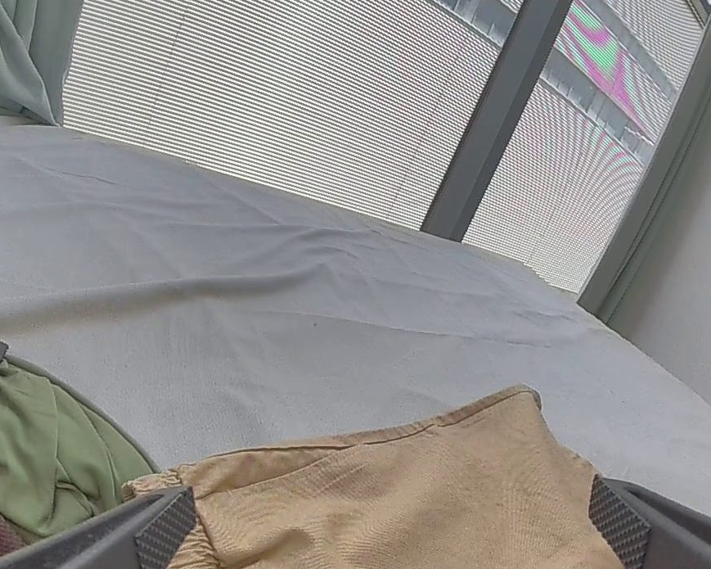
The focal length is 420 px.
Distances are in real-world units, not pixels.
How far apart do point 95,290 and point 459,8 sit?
1.357 m

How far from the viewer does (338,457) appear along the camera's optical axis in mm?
307

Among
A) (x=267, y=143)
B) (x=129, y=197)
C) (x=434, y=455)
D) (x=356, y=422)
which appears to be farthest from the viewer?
(x=267, y=143)

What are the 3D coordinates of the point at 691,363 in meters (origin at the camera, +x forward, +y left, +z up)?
(1.569, -1.522, -0.368)

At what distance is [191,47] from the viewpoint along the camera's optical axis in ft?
3.128

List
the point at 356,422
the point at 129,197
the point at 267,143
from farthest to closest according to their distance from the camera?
1. the point at 267,143
2. the point at 129,197
3. the point at 356,422

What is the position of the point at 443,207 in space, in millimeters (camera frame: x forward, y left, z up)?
(1513, -322, 282)

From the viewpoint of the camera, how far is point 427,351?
22.63 inches

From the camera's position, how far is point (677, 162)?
5.293ft

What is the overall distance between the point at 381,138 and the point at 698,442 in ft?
3.887

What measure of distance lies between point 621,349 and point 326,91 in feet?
3.686

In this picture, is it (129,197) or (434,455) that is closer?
(434,455)

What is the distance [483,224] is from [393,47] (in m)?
0.718

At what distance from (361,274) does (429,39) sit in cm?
91.8

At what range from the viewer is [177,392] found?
32.3cm

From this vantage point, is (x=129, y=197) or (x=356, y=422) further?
(x=129, y=197)

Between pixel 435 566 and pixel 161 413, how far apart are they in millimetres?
219

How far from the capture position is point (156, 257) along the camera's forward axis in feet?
1.628

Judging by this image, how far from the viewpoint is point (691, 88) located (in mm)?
1518

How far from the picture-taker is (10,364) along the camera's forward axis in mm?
245

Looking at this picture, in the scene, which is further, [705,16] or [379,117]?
[705,16]

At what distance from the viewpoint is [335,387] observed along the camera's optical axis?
0.418 metres

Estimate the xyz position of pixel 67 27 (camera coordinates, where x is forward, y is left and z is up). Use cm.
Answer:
(74.3, 64.3, 56.0)
